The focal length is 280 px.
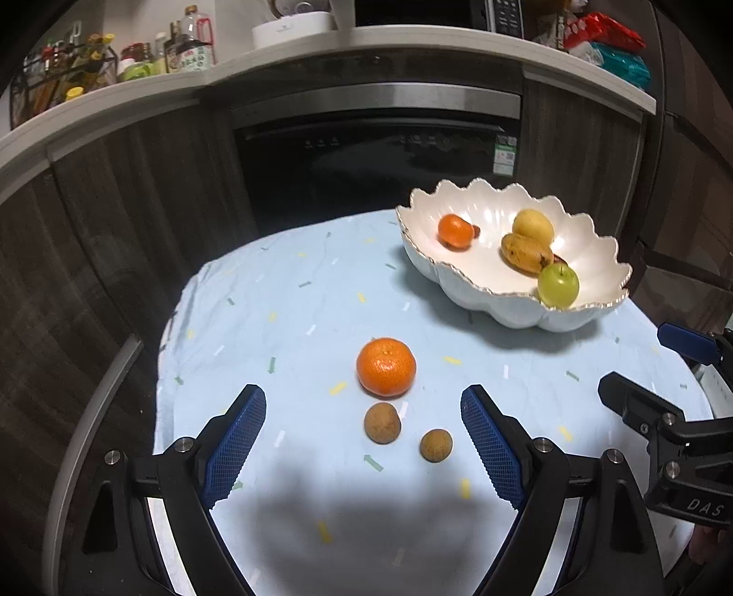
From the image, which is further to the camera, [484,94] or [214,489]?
[484,94]

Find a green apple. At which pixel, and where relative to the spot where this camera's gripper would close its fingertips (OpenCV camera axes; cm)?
(557, 285), offset (19.0, -6.0, 9.5)

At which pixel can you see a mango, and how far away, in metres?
(524, 253), 0.279 metres

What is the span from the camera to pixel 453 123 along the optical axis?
1.359 feet

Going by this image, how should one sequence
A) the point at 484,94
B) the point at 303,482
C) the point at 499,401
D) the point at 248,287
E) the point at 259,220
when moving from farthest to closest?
1. the point at 259,220
2. the point at 484,94
3. the point at 248,287
4. the point at 499,401
5. the point at 303,482

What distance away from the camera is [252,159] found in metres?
0.519

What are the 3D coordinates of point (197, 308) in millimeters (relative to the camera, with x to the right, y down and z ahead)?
(-197, -5, 293)

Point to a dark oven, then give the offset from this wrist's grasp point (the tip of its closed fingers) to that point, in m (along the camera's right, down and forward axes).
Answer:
(375, 156), offset (0.026, -0.339, 0.359)

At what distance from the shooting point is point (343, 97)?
409 millimetres

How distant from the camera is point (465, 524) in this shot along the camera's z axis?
0.133 metres

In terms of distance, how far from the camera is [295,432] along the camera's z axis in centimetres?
19.0

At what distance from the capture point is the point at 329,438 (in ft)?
0.613

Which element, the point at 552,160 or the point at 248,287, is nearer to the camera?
the point at 248,287

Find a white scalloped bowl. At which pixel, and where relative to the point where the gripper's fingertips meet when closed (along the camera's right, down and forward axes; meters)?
[467, 284], offset (0.081, -0.056, 0.077)

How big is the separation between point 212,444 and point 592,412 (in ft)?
0.873

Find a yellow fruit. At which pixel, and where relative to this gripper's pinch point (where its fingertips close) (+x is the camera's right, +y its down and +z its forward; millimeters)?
(532,226), offset (215, -144, 167)

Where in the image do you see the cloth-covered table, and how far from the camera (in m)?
(284, 294), 0.306 m

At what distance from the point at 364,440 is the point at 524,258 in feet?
0.843

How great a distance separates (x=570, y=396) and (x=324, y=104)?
0.578m

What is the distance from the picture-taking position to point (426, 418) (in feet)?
0.639

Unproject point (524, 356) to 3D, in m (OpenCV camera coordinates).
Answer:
(0.147, 0.041, 0.224)

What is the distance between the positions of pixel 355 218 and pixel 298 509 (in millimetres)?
394

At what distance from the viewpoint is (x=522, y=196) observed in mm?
351
